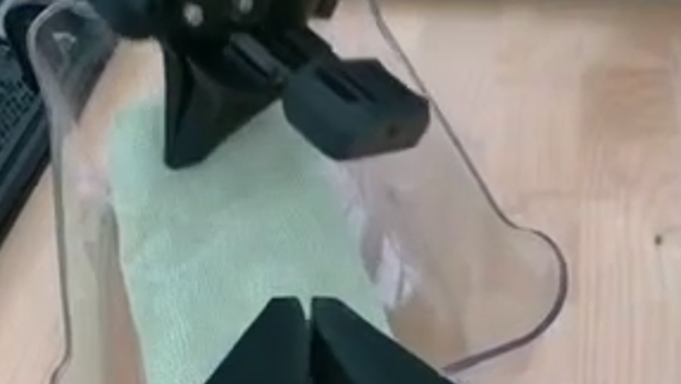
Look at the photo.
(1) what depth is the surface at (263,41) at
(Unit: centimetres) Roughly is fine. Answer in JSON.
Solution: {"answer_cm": 31}
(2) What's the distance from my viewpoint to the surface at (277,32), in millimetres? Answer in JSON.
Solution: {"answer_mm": 309}
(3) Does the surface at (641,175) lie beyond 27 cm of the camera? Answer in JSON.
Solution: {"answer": true}
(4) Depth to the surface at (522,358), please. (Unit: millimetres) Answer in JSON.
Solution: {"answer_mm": 346}
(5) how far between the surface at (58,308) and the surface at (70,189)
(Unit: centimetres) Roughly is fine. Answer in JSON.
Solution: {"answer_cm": 8}
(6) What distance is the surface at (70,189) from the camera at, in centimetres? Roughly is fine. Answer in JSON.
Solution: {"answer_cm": 43}
